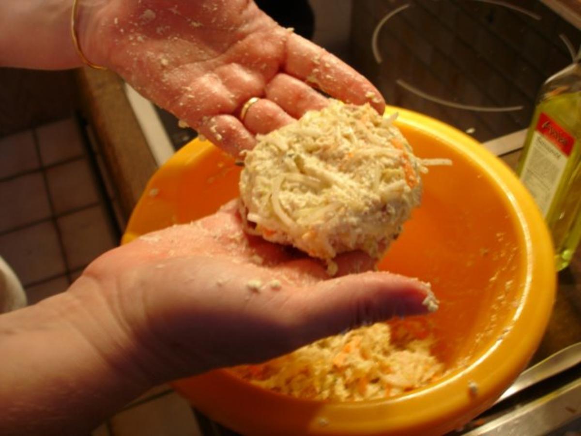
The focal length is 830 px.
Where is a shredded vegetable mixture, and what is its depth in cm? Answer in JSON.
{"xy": [332, 182], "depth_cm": 41.2}
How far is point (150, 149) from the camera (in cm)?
54.0
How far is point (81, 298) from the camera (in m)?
0.373
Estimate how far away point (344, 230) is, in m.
0.401
